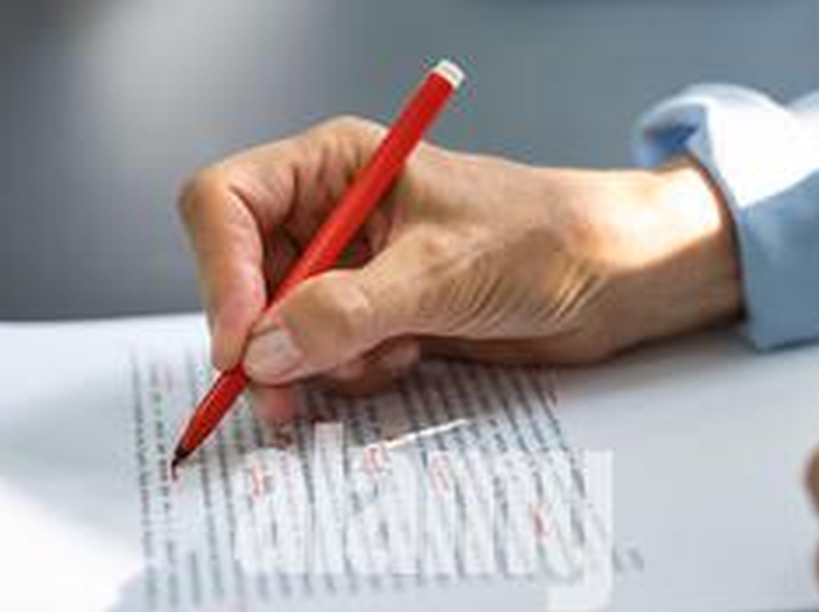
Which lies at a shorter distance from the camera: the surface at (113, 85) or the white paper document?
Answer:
The white paper document, it seems.
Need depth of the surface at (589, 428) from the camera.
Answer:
90.4 cm from the camera.
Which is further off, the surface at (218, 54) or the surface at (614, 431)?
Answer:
The surface at (218, 54), it's more distant.
